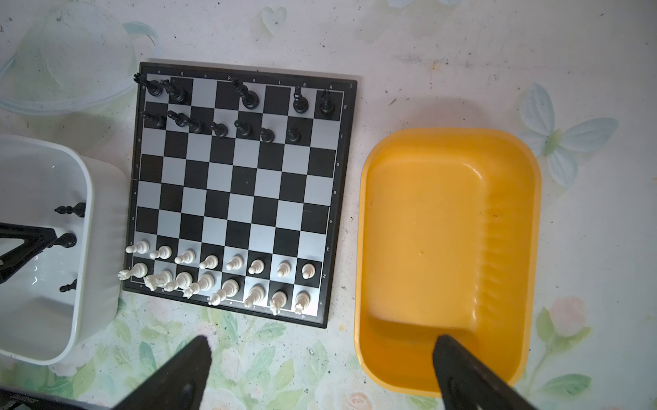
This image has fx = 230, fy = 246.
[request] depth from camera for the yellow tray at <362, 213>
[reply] 22.7 cm
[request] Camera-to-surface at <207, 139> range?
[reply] 29.2 cm
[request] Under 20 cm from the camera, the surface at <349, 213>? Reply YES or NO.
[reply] NO
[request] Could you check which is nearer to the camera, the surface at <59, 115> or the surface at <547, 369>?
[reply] the surface at <547, 369>
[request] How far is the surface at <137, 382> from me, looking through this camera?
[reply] 33.6 cm
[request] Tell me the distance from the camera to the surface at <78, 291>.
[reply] 26.3 cm
